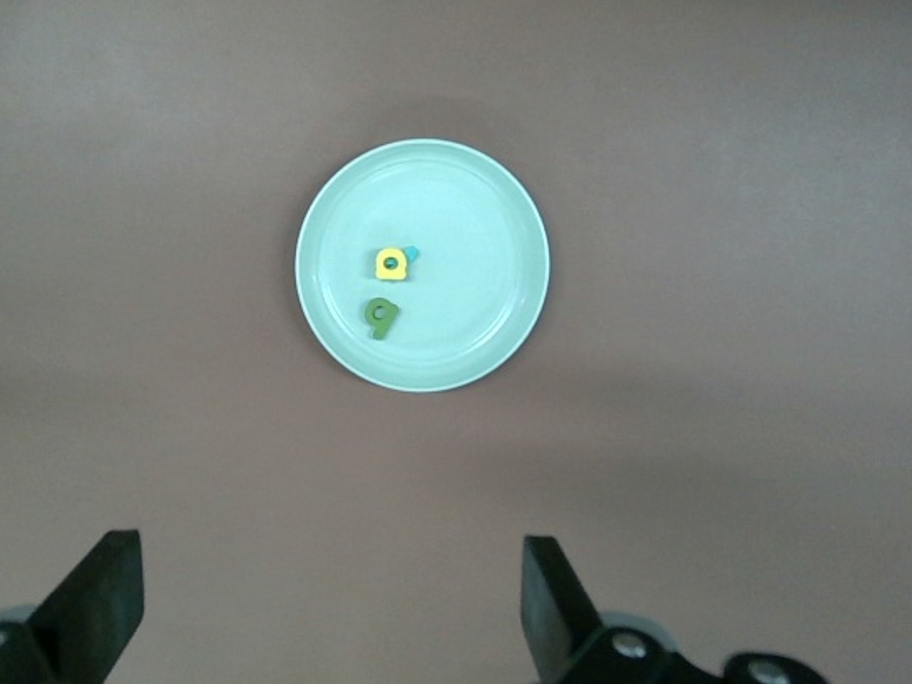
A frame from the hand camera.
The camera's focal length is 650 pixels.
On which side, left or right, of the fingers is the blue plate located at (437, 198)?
Right
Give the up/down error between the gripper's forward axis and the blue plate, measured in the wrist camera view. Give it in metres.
0.110m up
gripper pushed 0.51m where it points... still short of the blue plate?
No
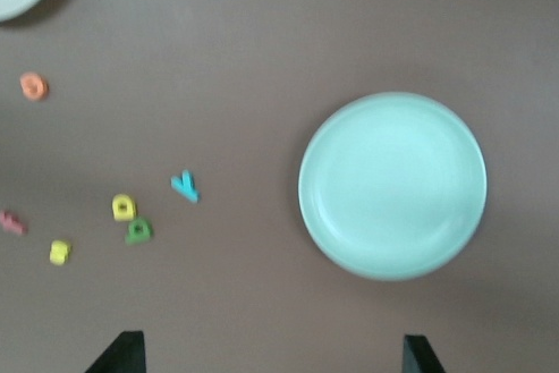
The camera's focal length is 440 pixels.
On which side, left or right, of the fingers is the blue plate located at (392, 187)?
Right
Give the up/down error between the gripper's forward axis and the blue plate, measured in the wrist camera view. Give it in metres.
0.019m up
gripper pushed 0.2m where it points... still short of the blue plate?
Yes
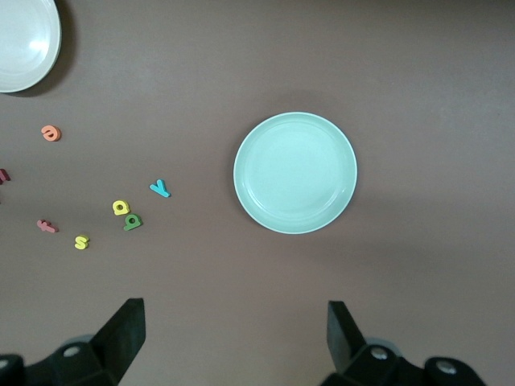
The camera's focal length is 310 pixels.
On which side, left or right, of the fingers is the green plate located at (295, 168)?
Right
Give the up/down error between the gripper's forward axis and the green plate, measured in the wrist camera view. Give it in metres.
0.061m up
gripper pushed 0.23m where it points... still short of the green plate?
Yes
